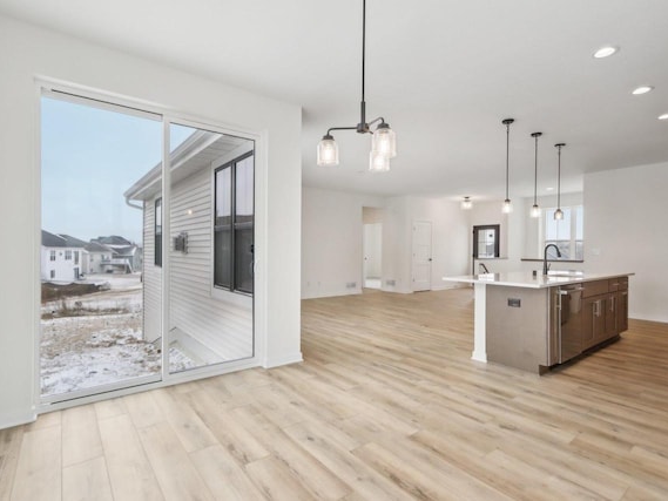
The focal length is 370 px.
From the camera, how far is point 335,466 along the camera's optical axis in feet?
6.70

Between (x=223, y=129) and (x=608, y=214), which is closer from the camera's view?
(x=223, y=129)

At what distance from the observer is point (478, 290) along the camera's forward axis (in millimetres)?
4043

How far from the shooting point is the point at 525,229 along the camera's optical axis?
1081 centimetres

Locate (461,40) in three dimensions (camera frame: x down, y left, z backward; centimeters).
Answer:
(-152, -92, -265)

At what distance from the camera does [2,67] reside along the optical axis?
2488 millimetres

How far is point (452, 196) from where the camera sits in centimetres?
1035

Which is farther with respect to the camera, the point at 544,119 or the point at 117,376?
the point at 544,119

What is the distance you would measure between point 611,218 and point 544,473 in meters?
6.34

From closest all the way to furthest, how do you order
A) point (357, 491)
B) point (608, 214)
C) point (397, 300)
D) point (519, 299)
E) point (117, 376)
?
point (357, 491), point (117, 376), point (519, 299), point (608, 214), point (397, 300)

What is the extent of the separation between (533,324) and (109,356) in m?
3.84

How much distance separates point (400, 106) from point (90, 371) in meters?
3.73

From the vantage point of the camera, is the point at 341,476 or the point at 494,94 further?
the point at 494,94

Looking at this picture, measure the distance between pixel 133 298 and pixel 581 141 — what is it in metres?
5.69

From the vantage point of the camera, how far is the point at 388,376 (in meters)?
3.48

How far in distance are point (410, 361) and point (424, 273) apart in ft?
22.8

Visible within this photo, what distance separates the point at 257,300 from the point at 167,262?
0.94m

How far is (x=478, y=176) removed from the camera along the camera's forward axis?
293 inches

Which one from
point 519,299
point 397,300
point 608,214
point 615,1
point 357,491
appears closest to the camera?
point 357,491

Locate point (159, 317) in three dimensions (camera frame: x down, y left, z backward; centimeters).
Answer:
(59, 154, -324)

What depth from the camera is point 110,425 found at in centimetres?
249

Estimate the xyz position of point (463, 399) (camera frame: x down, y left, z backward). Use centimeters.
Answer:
(120, -104, -295)

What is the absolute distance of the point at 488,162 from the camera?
6.27 m
